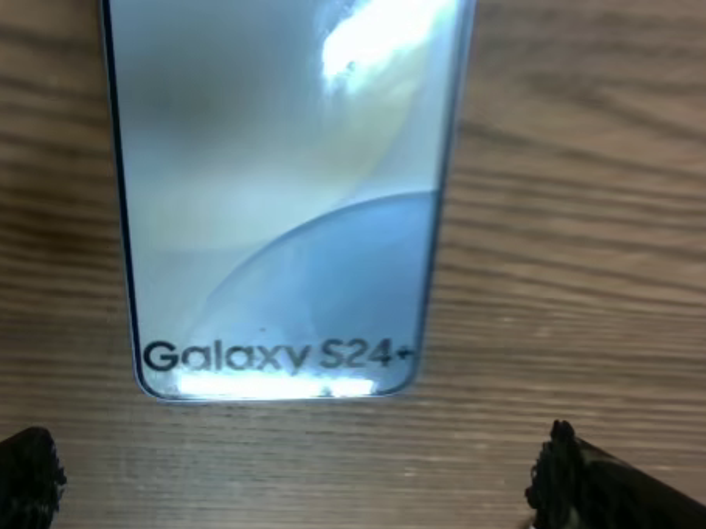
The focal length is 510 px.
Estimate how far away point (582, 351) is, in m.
0.152
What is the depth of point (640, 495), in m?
0.071
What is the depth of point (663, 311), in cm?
15.0
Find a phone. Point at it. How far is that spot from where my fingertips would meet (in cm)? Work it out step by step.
Where the fingertips would meet: pixel (301, 459), depth ~ 9.5 cm
Phone: pixel (283, 98), depth ~ 10.9 cm
Ahead = object depth - fingertip depth = 10.9 - 9.5 = 1.4 cm
Right of the fingertips ~ -0.4 cm
Down from the fingertips ~ -7.3 cm
Straight-line distance = sqrt(ahead**2 + right**2 + down**2) = sqrt(1.4**2 + (-0.4)**2 + (-7.3)**2) = 7.4 cm
